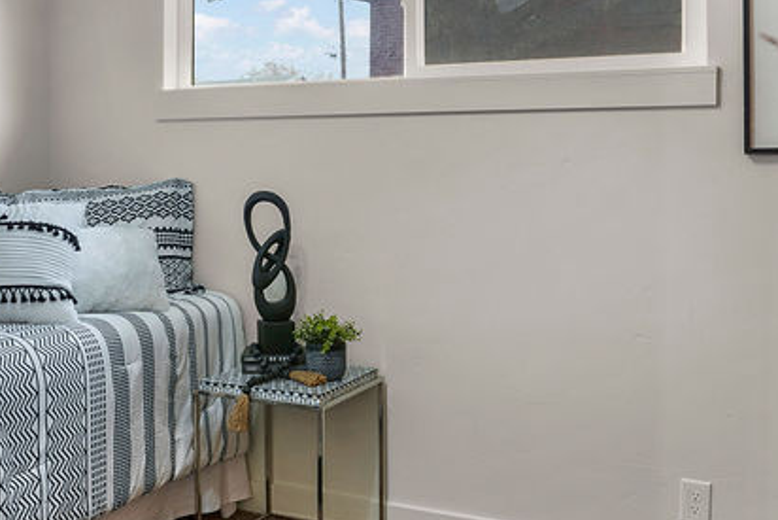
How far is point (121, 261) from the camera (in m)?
3.232
